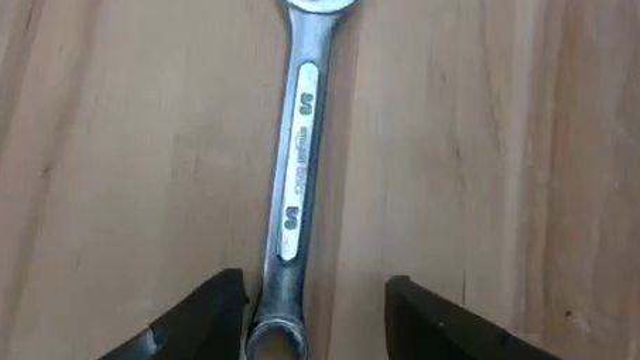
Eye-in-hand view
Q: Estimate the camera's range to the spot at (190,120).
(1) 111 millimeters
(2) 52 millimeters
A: (1)
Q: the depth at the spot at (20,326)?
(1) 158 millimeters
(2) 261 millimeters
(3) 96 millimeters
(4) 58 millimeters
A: (3)
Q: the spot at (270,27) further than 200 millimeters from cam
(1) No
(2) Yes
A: (1)
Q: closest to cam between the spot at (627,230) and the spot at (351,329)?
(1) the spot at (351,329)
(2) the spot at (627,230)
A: (1)
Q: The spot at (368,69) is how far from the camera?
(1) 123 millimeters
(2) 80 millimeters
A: (1)
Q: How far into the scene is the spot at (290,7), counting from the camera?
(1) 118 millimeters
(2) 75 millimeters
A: (1)
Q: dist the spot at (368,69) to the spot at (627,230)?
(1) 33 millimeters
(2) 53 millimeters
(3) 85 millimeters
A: (3)
